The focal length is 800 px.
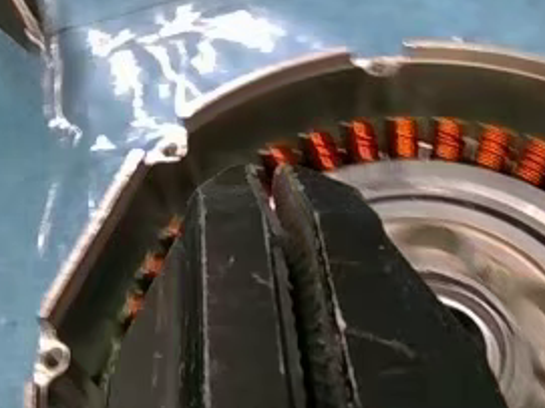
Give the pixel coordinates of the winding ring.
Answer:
[427,149]

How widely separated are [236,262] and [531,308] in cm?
4.7

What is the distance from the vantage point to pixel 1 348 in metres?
0.13

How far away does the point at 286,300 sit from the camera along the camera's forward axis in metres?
0.07

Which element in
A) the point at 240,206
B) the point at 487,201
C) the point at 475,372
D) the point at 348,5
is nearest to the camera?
the point at 475,372

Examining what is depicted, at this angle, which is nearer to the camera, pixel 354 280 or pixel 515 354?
pixel 354 280

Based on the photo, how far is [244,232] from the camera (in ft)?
0.26

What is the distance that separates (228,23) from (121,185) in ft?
0.24

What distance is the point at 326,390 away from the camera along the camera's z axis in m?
0.06

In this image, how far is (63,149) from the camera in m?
0.16

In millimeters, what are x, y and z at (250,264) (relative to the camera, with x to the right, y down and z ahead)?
(-2, 5, 74)

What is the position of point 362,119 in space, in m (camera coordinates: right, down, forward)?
(0.014, -0.013, 0.128)

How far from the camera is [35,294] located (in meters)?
0.14

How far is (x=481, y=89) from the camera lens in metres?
0.12

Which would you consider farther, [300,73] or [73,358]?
[300,73]

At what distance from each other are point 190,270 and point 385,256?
0.02 m

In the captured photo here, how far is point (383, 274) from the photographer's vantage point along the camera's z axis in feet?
0.24

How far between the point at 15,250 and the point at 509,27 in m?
0.11
